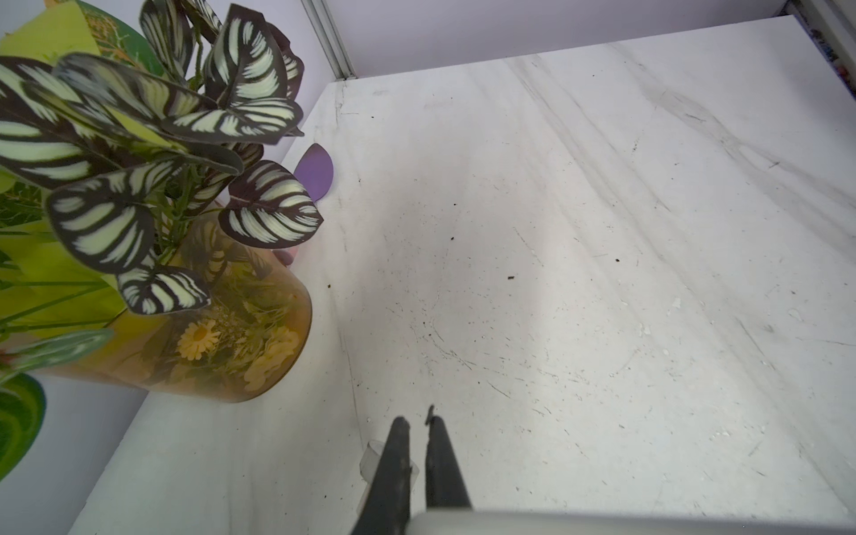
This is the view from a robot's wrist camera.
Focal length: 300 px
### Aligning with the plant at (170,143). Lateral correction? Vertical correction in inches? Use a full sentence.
To point right at the plant at (170,143), I need to shift 3.7 in left and 2.9 in up.

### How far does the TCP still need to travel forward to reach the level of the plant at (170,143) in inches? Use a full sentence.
Projected onto the approach axis, the distance from the fingertips to the plant at (170,143) comes to 2.2 in.

